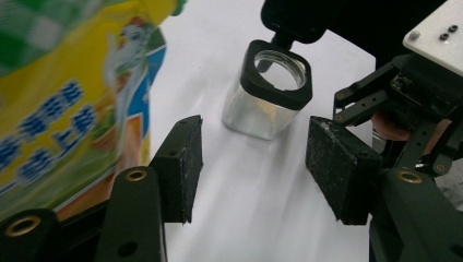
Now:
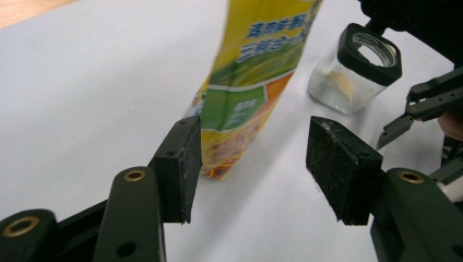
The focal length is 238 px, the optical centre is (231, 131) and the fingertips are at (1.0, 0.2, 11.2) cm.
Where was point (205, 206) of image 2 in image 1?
out of view
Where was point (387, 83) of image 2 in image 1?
[298, 107]
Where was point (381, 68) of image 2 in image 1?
[288, 92]
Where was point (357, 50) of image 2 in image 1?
[260, 75]
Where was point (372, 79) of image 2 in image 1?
[282, 104]
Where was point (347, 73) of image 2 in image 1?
[256, 100]
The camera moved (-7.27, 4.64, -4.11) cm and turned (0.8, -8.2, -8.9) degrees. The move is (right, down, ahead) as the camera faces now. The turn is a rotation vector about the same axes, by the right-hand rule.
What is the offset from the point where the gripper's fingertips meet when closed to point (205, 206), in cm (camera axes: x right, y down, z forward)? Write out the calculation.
Match in image 1: out of view, so can't triangulate
Depth ≈ 21.4 cm
Right of the camera = (x − centre x) × depth ÷ focal length = (205 − 231) × 21.4 ÷ 238 = -2.3 cm
Down from the camera = (y − centre y) × depth ÷ focal length = (206 − 131) × 21.4 ÷ 238 = 6.7 cm
From the fingertips = (right, down, depth) − fingertips = (-2.3, 6.7, 21.4) − (1.0, 0.2, 11.2) = (-3.3, 6.5, 10.2) cm
Between the fingers? no
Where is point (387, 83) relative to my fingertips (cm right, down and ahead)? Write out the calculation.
Match in image 1: (298, 107)
Lens distortion: small
Corrected for the turn = (298, 107) rotated by (-0.8, 8.2, 8.9) degrees = (339, 123)
Disparity in x = 339 − 387 = -48 px
Pixels from centre = 339 − 231 = 108 px
Depth = (focal length × move right − pixels from centre × move ahead) ÷ disparity = (238 × (-7.27) − 108 × (-4.11)) ÷ (-48) = (-1730.26 − (-443.88)) ÷ (-48) = -1286.38 ÷ (-48) = 26.8 cm
Right of the camera ≈ 17.7 cm
Down from the camera ≈ -5.5 cm
From the fingertips = (right, down, depth) − fingertips = (17.7, -5.5, 26.8) − (1.0, 0.2, 11.2) = (16.7, -5.7, 15.6) cm
Between the fingers? no
